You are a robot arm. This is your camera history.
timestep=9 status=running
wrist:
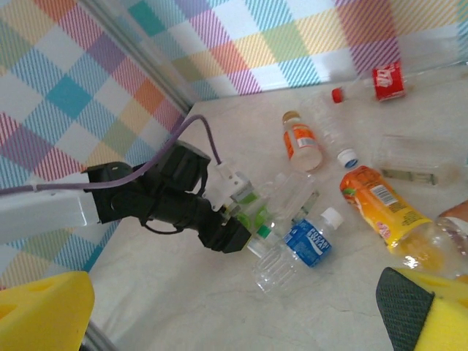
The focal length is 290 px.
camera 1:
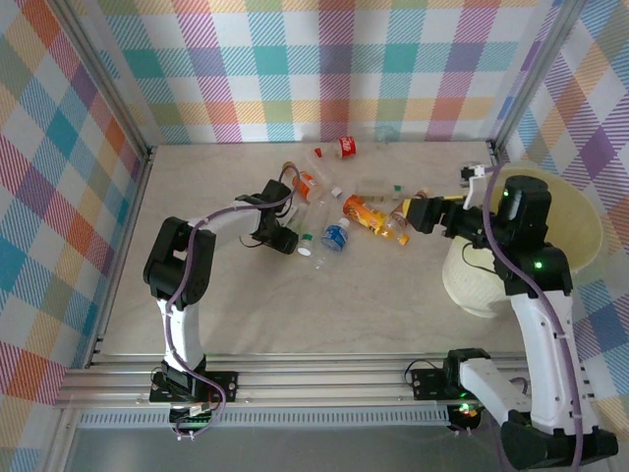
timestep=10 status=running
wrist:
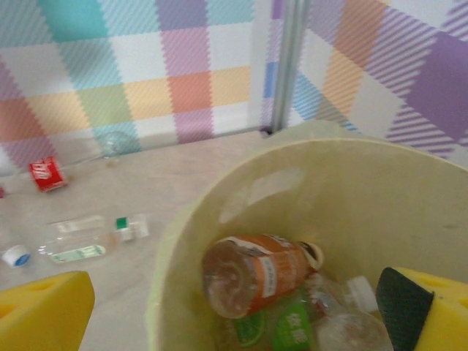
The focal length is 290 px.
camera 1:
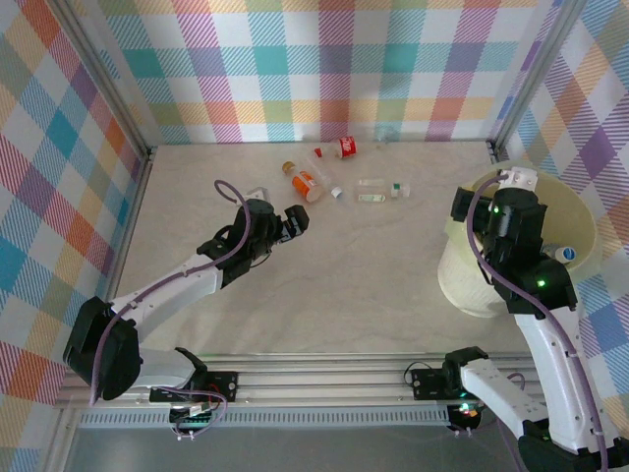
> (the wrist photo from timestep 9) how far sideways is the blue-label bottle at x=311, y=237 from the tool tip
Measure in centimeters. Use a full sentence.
Laterally, the blue-label bottle at x=311, y=237 lies away from the gripper tips by 11.3 centimetres right.
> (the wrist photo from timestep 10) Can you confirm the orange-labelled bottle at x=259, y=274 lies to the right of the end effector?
yes
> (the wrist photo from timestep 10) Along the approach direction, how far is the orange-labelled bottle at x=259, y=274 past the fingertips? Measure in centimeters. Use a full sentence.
For the fingertips to be even with the orange-labelled bottle at x=259, y=274, the arm must advance 8.1 centimetres.
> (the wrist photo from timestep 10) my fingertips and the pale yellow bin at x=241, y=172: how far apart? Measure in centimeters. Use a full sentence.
From the fingertips, the distance to the pale yellow bin at x=241, y=172 comes to 13.1 centimetres.
